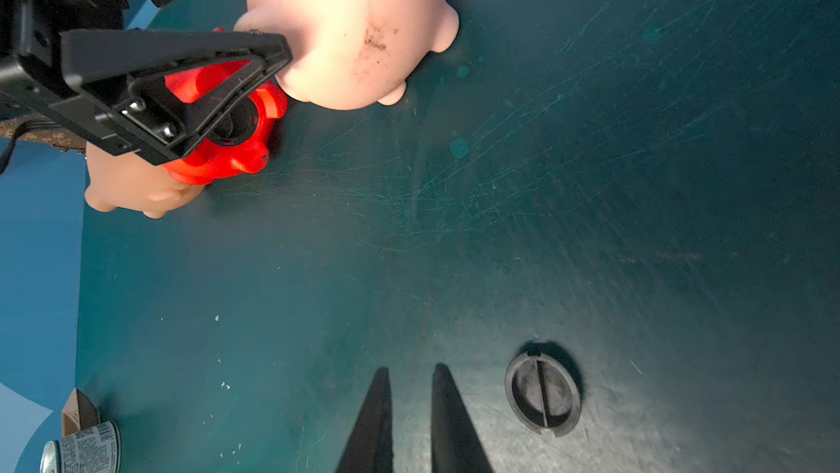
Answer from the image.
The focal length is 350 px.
**Should the hand be moved left or right to match up with the red piggy bank seen at (231, 157)?**
Left, I think.

**How far are the tips of the gripper jaws from the dark round plug seen at (542, 393)? Report lengths in metres.**
It's 0.112m.

